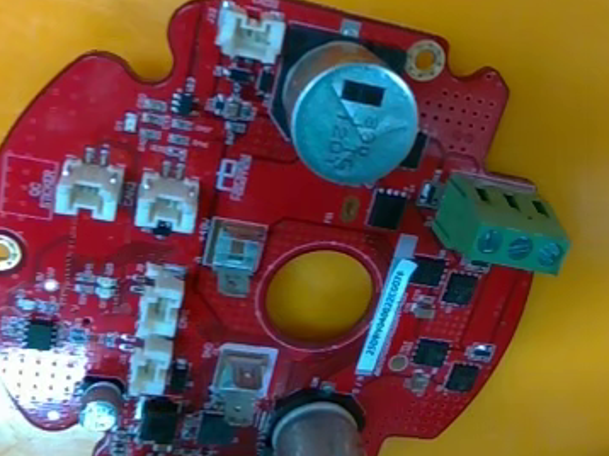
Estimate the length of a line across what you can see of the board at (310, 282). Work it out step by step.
Real size: about 9.2 cm
Edge pixels: (29, 105), (481, 390)
Apparent size = sqrt((481 - 29)^2 + (390 - 105)^2) = 534 px
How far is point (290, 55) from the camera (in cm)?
9.3
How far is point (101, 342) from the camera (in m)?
0.110
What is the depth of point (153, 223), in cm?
9.6
